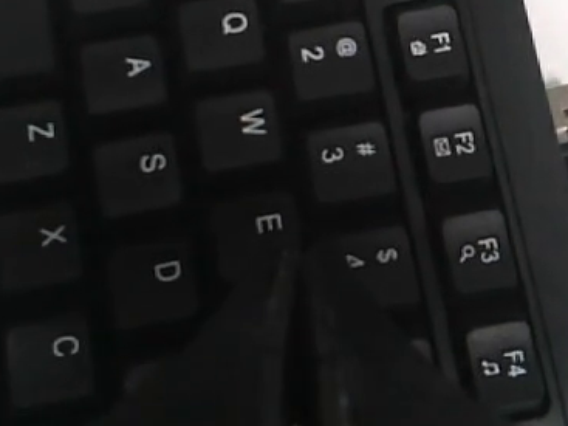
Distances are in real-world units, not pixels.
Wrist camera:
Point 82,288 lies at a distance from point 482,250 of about 0.070m.
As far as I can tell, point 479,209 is 0.137m from the camera.
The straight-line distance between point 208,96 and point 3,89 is 0.037m.
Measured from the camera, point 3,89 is 0.138m away.
